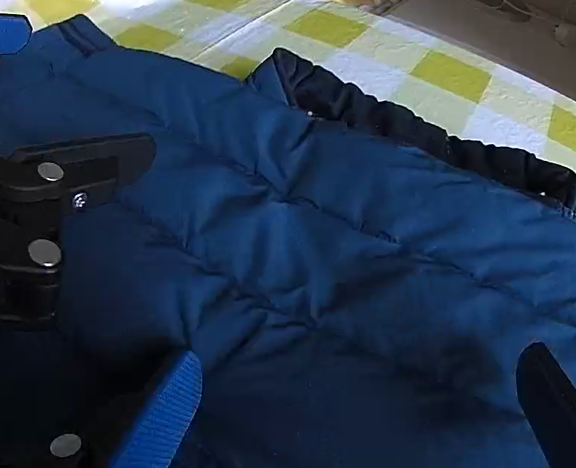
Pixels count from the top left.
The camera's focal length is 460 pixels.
Q1. Figure out whether pixel (444, 279) or pixel (569, 189) is nearer the camera.
A1. Pixel (444, 279)

Q2. Figure out whether pixel (465, 394) or pixel (408, 2) is nearer the camera.
A2. Pixel (465, 394)

Q3. Figure out whether pixel (271, 158) or pixel (415, 233) is nearer the camera.
A3. Pixel (415, 233)

Q4. how far away is pixel (219, 377) from the camera in this shot
Report lengths in cm. Roughly is fine.
A4. Roughly 12 centimetres

Q5. What is the direct line distance between pixel (415, 233) and pixel (465, 394)? Report lengths in cm. Roughly is fine.
A5. Roughly 6 centimetres

Q6. Pixel (219, 377) from pixel (444, 279), distance? Report lengths in cm. Roughly is fine.
A6. Roughly 8 centimetres

